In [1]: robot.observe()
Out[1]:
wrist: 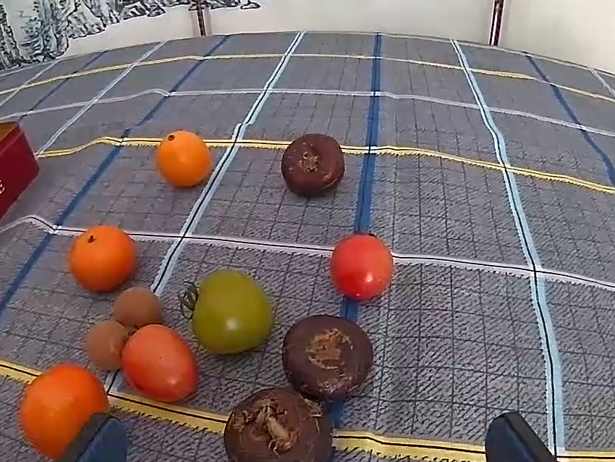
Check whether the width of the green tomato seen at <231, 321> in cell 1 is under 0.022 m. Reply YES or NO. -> NO
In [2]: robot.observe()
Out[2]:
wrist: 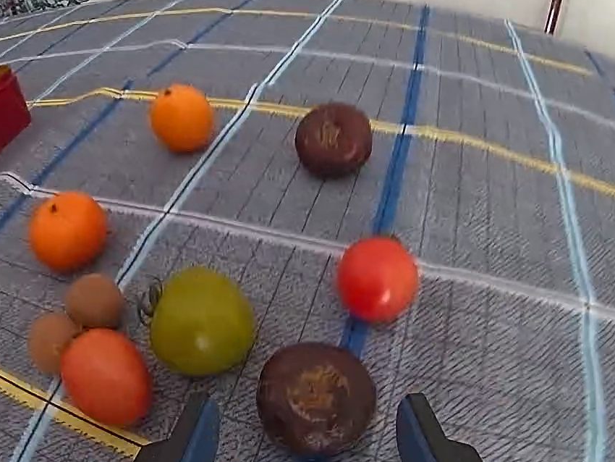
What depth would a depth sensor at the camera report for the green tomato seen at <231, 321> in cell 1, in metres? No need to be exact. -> ~0.19 m
